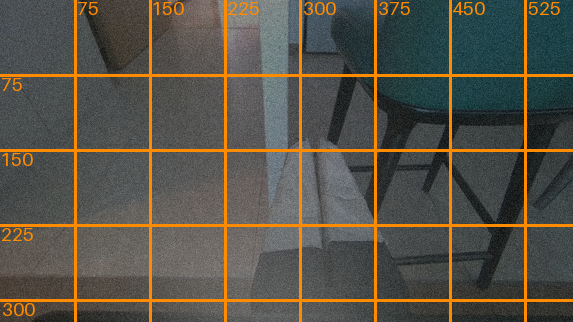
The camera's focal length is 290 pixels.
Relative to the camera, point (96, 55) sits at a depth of 1.5 m.
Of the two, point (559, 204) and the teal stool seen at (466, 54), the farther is point (559, 204).
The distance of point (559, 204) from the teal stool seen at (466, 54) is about 1.1 m.
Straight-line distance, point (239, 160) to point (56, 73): 0.9 m.
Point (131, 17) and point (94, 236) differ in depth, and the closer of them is point (94, 236).
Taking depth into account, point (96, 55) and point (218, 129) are 0.8 m apart.
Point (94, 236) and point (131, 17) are 1.7 m apart.
